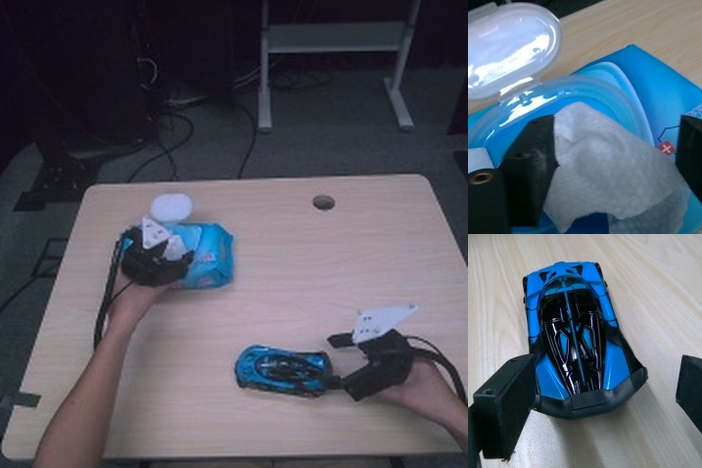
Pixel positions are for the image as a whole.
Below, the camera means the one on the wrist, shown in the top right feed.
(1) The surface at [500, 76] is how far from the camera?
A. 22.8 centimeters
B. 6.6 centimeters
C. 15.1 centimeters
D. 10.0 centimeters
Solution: C
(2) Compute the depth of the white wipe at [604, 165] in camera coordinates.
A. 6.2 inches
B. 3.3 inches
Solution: B
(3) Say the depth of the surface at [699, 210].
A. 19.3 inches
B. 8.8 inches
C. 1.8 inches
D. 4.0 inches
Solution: D
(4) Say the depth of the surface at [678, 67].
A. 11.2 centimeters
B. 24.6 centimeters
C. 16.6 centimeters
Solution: B
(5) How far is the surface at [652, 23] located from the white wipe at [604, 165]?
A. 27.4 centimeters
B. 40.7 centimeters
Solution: A
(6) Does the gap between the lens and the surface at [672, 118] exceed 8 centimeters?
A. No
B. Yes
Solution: B
